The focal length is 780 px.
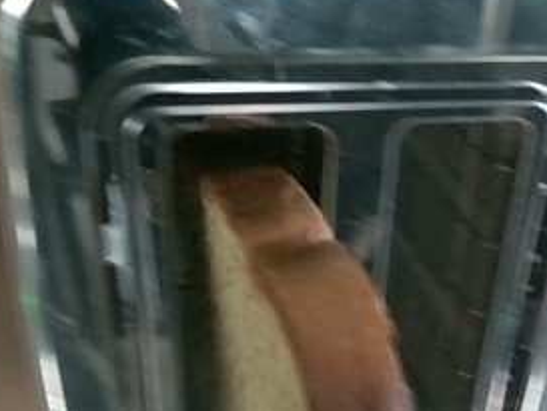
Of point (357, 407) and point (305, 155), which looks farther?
point (305, 155)

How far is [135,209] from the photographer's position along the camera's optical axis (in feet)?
0.59

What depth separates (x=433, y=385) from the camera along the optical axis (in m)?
0.25

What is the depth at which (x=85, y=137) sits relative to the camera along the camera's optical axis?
17.1 centimetres

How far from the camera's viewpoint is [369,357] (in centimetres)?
14.8

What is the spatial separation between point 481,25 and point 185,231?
0.08 metres

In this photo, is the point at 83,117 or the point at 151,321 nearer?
the point at 83,117

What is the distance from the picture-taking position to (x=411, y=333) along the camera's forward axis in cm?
23.3

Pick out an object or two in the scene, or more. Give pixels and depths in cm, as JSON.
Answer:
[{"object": "bread", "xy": [307, 361], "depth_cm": 14.7}]

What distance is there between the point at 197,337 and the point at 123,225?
1.52 inches

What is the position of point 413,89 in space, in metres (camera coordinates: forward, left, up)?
(0.178, -0.032, 0.027)

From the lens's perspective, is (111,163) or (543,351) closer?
(111,163)

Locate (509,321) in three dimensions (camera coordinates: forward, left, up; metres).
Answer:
(0.228, -0.072, -0.036)

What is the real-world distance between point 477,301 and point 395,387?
0.290 feet

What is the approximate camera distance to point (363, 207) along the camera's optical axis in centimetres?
19.5

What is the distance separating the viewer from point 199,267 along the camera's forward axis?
0.20 metres

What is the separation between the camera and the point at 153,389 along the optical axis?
8.12 inches

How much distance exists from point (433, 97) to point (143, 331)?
9.1cm
